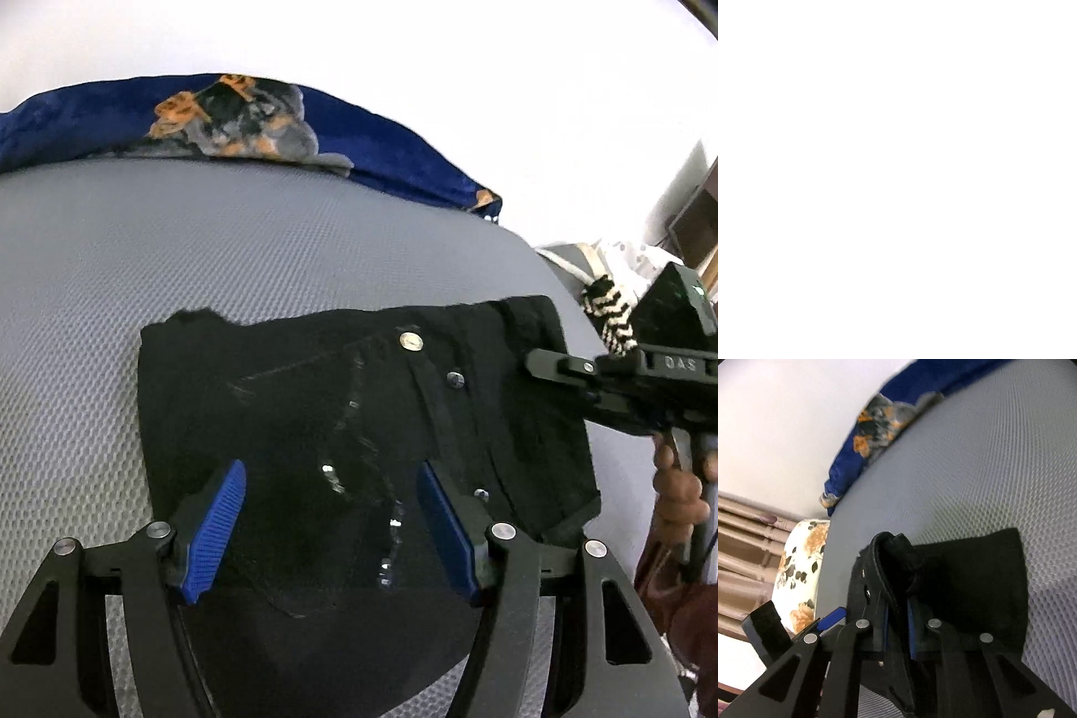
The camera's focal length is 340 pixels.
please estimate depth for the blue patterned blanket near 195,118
30.7 centimeters
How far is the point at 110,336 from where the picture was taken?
17.6 centimeters
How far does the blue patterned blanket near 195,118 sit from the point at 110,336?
31.5 centimeters
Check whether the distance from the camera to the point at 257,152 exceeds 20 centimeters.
yes
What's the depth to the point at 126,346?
17.8 centimeters
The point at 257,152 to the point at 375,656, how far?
50.7 centimeters
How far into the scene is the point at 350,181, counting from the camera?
46.7 centimeters
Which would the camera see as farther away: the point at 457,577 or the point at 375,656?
the point at 375,656
